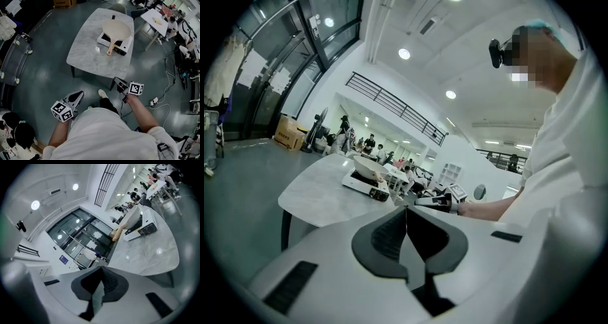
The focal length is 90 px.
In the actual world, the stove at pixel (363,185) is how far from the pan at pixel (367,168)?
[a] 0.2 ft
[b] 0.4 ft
b
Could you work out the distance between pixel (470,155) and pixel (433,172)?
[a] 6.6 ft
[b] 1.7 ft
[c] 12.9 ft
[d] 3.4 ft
a
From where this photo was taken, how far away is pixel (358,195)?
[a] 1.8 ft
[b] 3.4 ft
a
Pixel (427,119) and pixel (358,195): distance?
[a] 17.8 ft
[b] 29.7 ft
a
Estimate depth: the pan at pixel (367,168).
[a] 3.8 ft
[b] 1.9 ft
b
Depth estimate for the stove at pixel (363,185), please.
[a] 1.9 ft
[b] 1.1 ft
a
